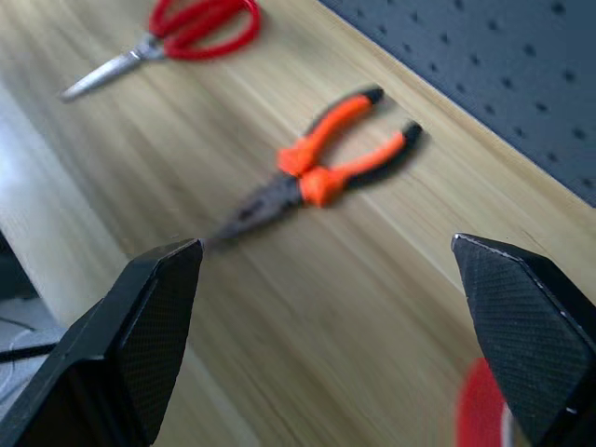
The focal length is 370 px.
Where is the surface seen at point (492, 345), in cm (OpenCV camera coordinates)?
(4.5, 2.9, 8.4)

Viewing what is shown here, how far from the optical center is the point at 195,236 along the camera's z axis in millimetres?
227

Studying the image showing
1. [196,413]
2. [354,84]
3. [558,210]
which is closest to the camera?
[196,413]

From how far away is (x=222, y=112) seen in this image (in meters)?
0.26

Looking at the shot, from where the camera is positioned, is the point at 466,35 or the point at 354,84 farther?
the point at 354,84

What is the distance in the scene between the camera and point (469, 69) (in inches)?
9.41

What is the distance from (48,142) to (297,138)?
0.18 meters

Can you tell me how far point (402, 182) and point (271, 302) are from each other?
0.11m

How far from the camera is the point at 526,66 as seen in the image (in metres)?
0.21

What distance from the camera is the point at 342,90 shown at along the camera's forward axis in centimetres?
26.2

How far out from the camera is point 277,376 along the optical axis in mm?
197

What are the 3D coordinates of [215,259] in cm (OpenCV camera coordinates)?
(-4.7, 2.3, 22.1)

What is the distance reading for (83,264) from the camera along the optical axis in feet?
0.73

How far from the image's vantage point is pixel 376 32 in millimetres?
278

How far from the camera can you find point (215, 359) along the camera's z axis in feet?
0.66

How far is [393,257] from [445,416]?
0.285 feet

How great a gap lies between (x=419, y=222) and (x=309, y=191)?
7.0 cm

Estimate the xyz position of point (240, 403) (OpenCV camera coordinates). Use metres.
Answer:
(-0.028, 0.097, 0.193)

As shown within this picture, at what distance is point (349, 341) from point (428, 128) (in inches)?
5.88

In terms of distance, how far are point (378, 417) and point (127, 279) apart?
0.17 metres

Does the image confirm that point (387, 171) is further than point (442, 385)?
Yes

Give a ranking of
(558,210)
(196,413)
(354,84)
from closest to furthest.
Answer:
(196,413) < (558,210) < (354,84)

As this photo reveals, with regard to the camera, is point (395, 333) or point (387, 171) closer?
point (395, 333)
